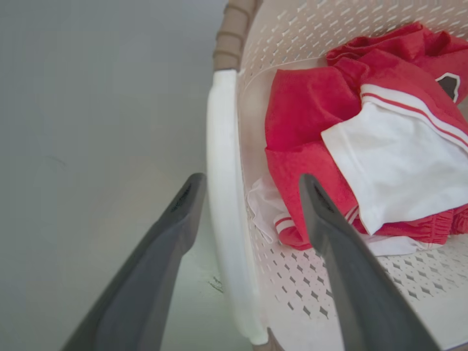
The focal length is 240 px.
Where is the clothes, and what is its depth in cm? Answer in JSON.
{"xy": [371, 146], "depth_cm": 16.4}
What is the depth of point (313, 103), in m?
0.162
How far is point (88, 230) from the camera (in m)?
0.218
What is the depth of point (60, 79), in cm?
19.3
